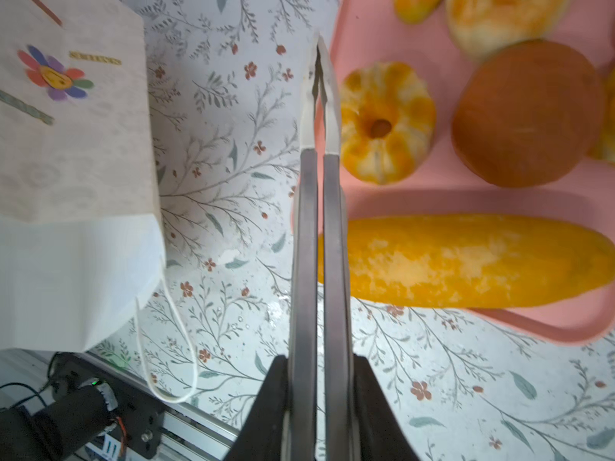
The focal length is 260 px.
[INFO] the spot at pixel 123,330 distance to camera: 369 mm.
[INFO] farther item, the spot at pixel 99,125 vs the spot at pixel 165,439: The spot at pixel 165,439.
[INFO] camera range to the spot at pixel 480,111: 175 mm.
[INFO] the spot at pixel 376,269 distance to camera: 187 mm.
